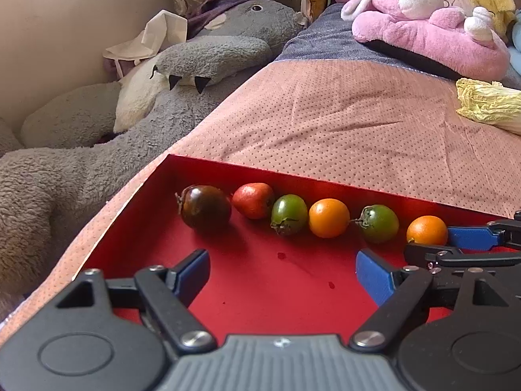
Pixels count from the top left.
Question: Trimming a strip off just one side edge, which side, left or right, would you crop to cut out the napa cabbage but keep the red fruit at 254,199?
Answer: Right.

Question: Which half of the photo could be discarded by mistake without losing the napa cabbage, left or right?
Answer: Left.

Question: If the pink plush at 426,28 and the red fruit at 254,199 swapped places, which way would the pink plush at 426,28 have to move across the image, left or right?
Answer: Left.

Question: Sweeping a sheet leftward across the whole view, which ends up covered last: the pink plush at 426,28 or the green tomato at 288,213?
Answer: The green tomato.

Question: Which sideways nudge to the green tomato at 288,213 is the risky one with the grey plush at 119,127 nearby, left or right from the camera's view?
Answer: Left.

